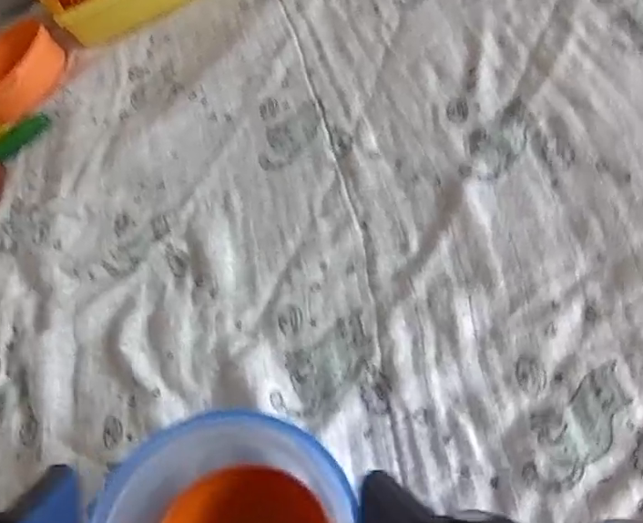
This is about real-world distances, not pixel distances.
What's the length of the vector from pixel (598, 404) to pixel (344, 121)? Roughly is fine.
About 189 mm.
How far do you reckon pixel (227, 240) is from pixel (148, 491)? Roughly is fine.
About 139 mm.
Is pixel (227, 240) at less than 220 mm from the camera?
No.
